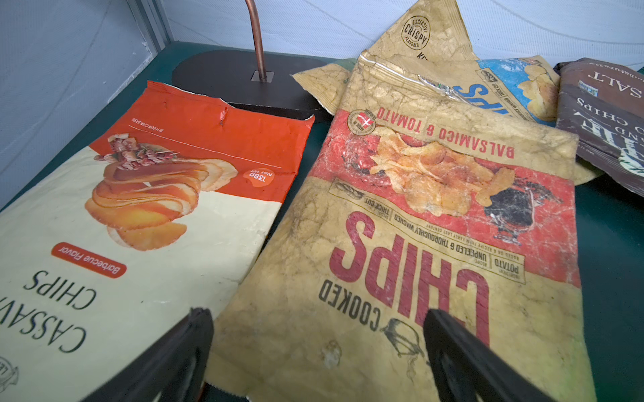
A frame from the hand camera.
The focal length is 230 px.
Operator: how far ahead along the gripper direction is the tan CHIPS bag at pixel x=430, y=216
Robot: The tan CHIPS bag at pixel x=430, y=216 is 8.9 cm ahead.
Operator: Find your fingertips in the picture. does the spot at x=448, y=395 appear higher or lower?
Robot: The spot at x=448, y=395 is lower in the picture.
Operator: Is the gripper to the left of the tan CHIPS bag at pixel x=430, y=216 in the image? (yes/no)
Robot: Yes
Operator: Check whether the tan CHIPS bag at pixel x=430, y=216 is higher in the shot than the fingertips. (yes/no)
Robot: Yes.
